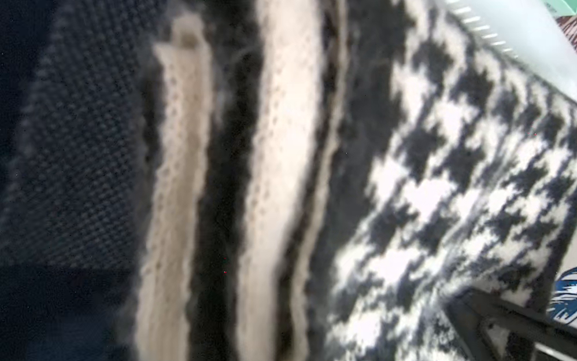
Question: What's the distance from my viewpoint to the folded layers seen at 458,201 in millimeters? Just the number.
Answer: 121

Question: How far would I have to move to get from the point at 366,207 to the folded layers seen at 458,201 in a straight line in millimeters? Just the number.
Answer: 49

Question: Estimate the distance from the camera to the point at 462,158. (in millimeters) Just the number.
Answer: 115

